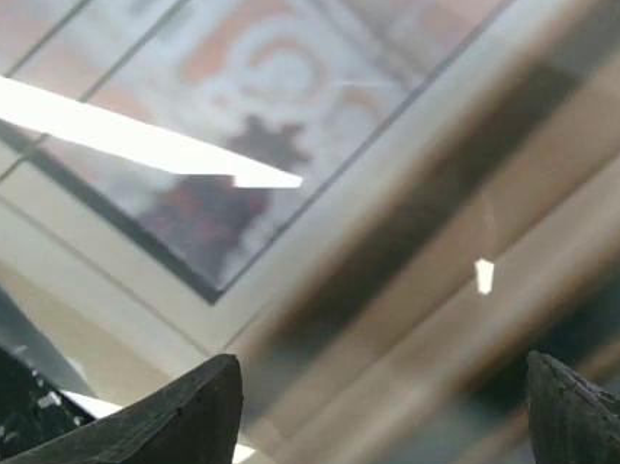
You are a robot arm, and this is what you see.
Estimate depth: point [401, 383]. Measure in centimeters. Approx. 18.7 cm
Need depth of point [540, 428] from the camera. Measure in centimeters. Approx. 12.6 cm
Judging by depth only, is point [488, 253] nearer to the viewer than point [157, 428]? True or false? False
